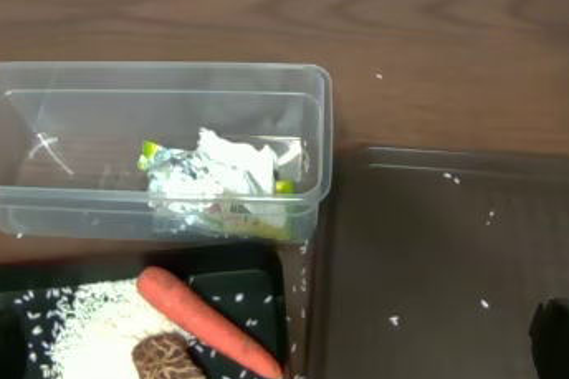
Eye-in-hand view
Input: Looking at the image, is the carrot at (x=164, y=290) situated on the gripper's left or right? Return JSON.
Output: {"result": "left"}
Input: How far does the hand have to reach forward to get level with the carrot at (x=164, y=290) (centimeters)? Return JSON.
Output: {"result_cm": 25.6}
